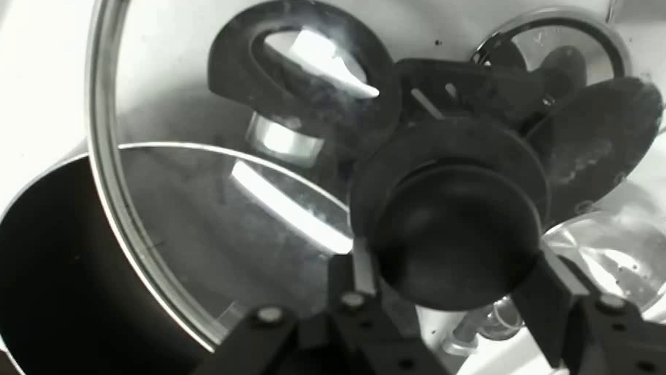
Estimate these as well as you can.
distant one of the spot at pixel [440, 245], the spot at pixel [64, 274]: the spot at pixel [64, 274]
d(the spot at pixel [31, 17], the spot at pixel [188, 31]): 0.10 meters
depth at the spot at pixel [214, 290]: 0.25 meters
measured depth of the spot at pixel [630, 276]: 0.33 meters
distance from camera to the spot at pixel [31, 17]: 0.34 meters
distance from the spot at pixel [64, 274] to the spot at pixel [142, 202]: 0.18 meters
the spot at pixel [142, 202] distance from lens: 0.24 meters
